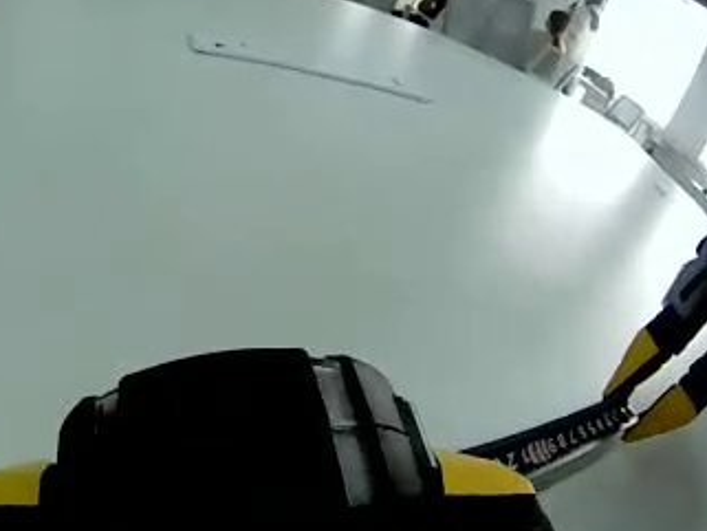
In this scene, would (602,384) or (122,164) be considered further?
(602,384)

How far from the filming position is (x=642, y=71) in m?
4.386

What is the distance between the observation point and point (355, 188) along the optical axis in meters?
0.294

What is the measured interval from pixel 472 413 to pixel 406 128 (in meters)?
0.272

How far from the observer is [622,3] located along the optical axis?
4481 mm

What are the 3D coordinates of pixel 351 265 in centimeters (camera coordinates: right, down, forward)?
(-0.1, 0.0, 24.0)

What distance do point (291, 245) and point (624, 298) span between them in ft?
0.948

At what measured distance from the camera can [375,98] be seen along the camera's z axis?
429mm

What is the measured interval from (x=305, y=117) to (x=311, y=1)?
0.461 m

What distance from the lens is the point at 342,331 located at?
0.207 metres

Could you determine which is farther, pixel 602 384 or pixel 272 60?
pixel 272 60

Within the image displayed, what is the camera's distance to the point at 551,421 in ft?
0.660

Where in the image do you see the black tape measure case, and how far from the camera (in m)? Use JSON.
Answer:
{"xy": [238, 428], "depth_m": 0.074}

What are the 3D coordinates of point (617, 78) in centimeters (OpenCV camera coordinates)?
(332.6, -213.5, 469.2)

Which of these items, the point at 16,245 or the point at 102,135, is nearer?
the point at 16,245

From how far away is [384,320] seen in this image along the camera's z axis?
0.222 metres

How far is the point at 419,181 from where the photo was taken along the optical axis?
337 mm

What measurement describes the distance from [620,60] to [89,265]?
6.140m
